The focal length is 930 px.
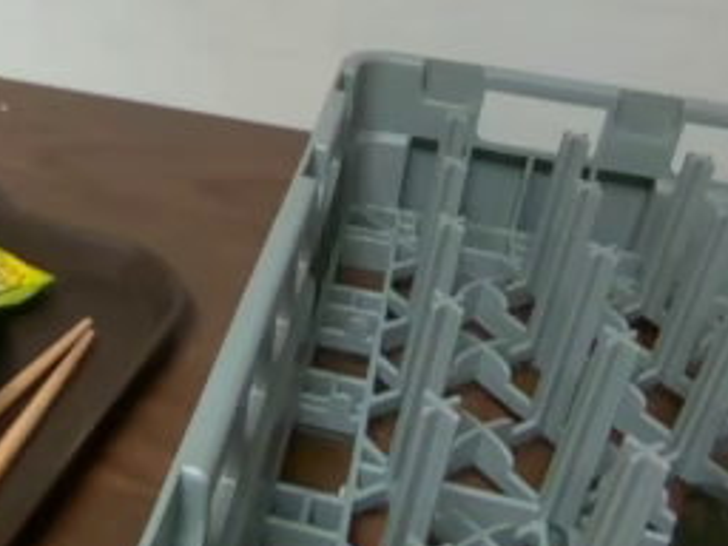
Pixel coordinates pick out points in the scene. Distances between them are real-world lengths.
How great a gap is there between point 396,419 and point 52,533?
138 millimetres

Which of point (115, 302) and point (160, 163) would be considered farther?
point (160, 163)

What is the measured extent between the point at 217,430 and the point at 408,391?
0.14 m

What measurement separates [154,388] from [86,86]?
1.062ft

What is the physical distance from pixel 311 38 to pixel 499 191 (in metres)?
0.17

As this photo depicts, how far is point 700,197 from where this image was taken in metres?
0.45

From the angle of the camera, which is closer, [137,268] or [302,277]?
[302,277]

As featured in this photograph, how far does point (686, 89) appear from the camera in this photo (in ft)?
1.92

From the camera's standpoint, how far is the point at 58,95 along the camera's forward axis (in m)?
0.61

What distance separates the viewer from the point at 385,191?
0.49m

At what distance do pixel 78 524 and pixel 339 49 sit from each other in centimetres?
37.5

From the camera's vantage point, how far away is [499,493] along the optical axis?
0.35 metres

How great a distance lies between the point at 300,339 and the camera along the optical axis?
13.53 inches

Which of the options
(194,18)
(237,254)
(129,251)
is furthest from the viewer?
(194,18)

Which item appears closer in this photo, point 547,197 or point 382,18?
point 547,197

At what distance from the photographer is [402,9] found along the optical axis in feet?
1.89

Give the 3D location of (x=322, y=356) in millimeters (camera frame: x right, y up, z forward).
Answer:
(-19, -35, 396)

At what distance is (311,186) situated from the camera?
0.33 metres

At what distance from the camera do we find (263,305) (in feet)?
0.87

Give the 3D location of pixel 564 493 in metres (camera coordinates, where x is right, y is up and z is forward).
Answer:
(0.064, -0.072, 0.324)

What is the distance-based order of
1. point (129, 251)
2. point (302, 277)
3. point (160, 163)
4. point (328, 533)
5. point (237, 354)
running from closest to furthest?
point (237, 354), point (328, 533), point (302, 277), point (129, 251), point (160, 163)

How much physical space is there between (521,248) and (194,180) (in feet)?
0.62

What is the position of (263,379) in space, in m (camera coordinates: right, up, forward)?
(-0.031, -0.032, 0.276)
